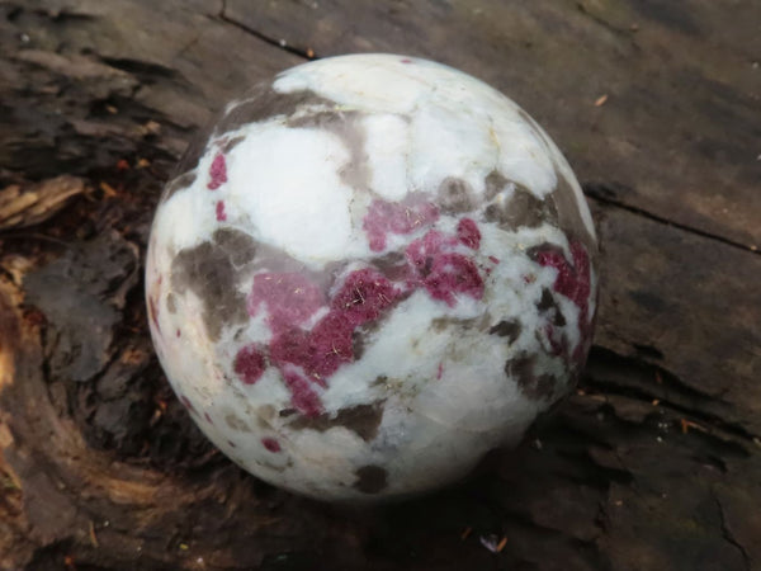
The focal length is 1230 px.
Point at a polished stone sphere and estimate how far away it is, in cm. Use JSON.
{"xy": [370, 275], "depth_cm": 19.5}
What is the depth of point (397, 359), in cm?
19.6
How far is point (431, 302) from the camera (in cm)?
19.6
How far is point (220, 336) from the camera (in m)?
0.20
